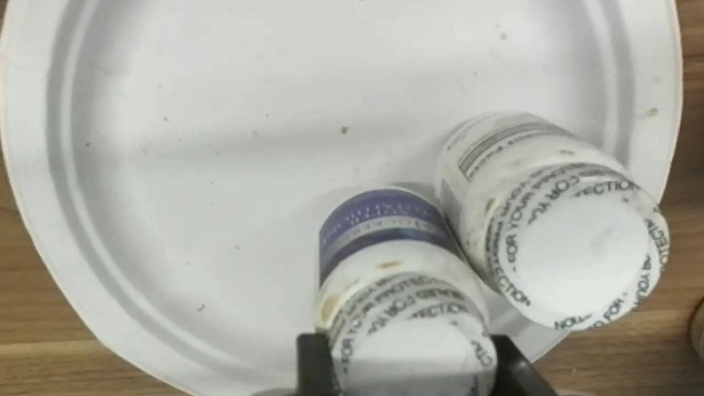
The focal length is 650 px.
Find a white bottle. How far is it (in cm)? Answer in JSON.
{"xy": [557, 224], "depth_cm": 14.3}
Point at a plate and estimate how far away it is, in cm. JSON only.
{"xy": [226, 91], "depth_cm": 22.4}
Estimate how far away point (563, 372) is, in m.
0.271
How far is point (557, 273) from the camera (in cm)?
14.5
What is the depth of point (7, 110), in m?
0.215
